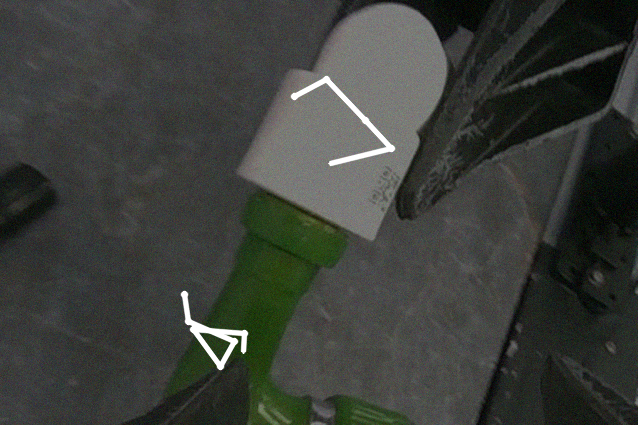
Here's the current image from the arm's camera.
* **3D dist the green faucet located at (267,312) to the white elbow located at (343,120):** 4.8 centimeters
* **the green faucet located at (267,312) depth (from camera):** 15.7 centimeters
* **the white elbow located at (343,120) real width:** 3.4 centimeters
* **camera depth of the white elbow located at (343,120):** 14.6 centimeters
